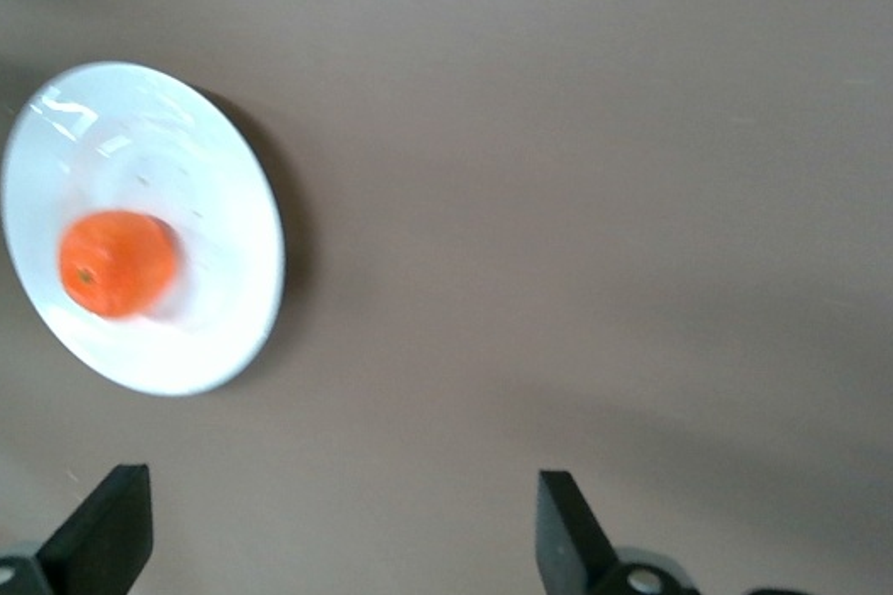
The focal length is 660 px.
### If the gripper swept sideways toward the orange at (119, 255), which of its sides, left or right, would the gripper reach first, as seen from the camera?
Right.

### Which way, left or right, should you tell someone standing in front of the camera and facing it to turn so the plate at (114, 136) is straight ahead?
Right.

